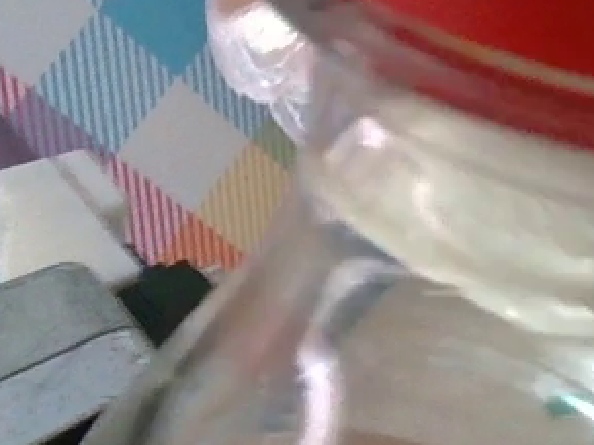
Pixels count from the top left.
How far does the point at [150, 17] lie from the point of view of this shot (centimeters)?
Around 71.5 centimeters.
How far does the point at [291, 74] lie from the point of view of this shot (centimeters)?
Around 45.1 centimeters.
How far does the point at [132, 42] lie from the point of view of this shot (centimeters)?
Around 71.2 centimeters.
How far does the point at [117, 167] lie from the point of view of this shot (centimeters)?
Around 72.2 centimeters.
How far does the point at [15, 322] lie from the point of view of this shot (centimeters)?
Around 9.8 centimeters.
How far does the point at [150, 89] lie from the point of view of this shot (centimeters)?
Around 72.4 centimeters.
